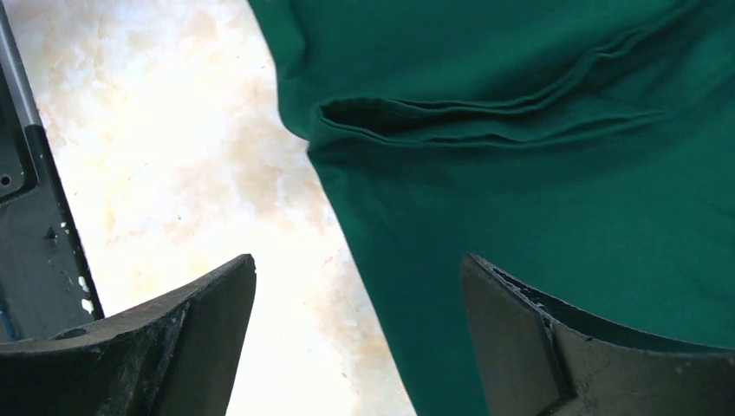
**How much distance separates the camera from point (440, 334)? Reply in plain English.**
Point (440, 334) has a depth from the camera of 9.0 inches.

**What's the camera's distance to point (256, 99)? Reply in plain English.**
The camera sees point (256, 99) at a depth of 10.9 inches.

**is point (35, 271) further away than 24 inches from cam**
No

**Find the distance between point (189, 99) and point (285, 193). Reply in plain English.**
The distance of point (189, 99) from point (285, 193) is about 4.1 inches.

